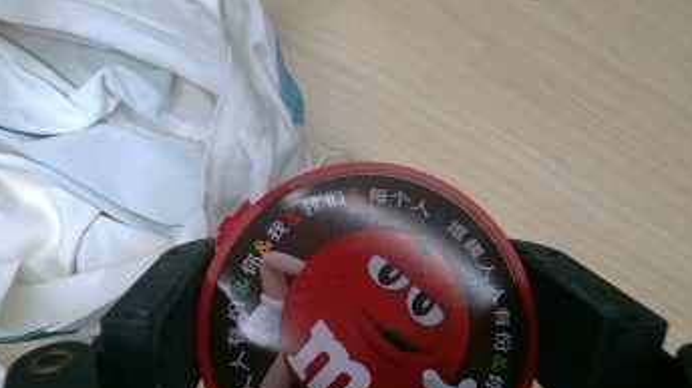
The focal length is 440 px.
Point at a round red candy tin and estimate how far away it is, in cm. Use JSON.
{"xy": [367, 334], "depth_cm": 7.6}
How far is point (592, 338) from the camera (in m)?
0.068
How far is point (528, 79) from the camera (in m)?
0.337
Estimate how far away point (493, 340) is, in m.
0.076
